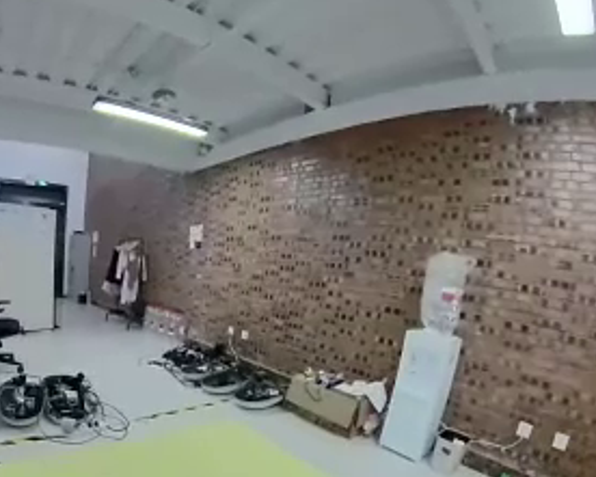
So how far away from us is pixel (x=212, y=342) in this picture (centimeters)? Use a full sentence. The camera sees pixel (x=212, y=342) at a depth of 369.9 cm.
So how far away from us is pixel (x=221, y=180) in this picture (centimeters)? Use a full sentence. The camera sees pixel (x=221, y=180) at a depth of 408.5 cm.
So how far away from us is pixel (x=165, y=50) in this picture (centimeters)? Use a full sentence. The camera sees pixel (x=165, y=50) at a depth of 261.6 cm.
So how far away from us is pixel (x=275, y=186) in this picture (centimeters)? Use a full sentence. The camera sees pixel (x=275, y=186) at a depth of 354.3 cm.
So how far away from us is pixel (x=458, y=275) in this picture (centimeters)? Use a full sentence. The camera sees pixel (x=458, y=275) at a depth of 216.4 cm.
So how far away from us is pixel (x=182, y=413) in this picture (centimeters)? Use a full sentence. The camera sees pixel (x=182, y=413) at a depth of 192.8 cm.
